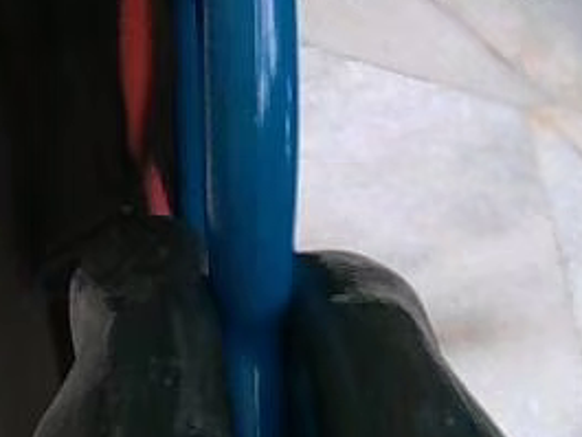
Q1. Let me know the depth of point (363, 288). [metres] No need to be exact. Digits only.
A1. 0.08

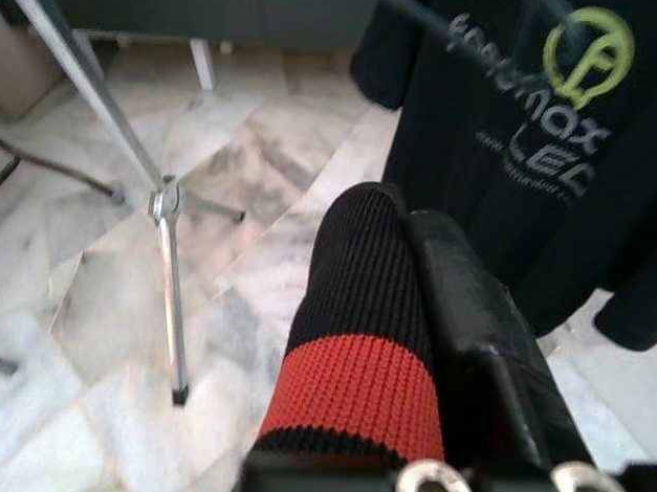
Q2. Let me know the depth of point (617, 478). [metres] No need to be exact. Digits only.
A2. 0.07

